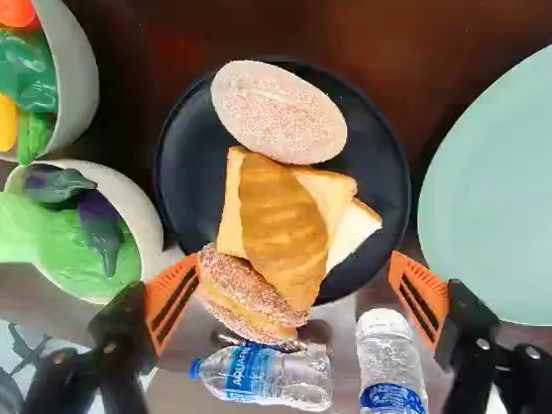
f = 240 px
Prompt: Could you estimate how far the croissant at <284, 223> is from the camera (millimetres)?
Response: 173mm

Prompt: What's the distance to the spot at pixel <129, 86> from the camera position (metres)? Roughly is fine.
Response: 0.25m

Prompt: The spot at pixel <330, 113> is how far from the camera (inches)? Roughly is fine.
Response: 7in

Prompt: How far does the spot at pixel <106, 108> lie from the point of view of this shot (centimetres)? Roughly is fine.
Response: 26cm

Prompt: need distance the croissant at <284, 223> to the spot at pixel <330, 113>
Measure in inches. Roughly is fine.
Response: 3in

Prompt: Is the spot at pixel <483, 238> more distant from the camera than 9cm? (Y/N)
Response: Y

